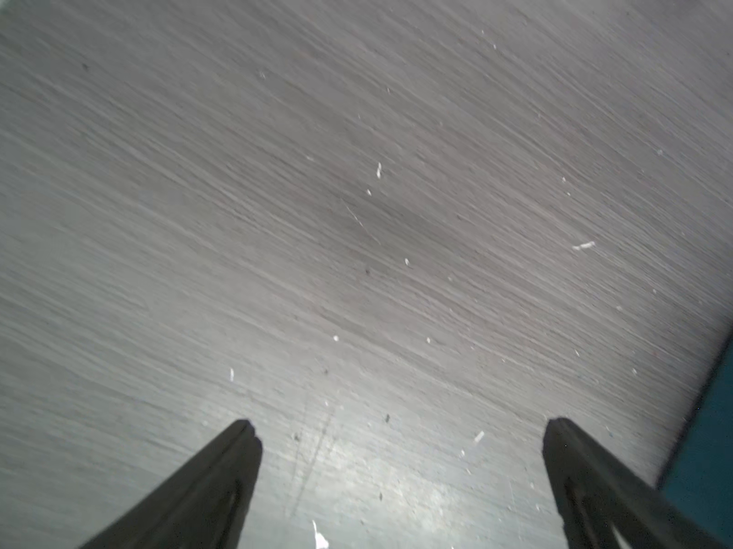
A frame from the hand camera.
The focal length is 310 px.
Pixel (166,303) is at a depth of 208 millimetres.
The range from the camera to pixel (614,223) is 253 millimetres.
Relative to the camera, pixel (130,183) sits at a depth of 208 millimetres.
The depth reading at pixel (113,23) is 210 millimetres.
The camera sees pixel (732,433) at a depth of 220 millimetres.
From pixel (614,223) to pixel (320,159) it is 258 millimetres.
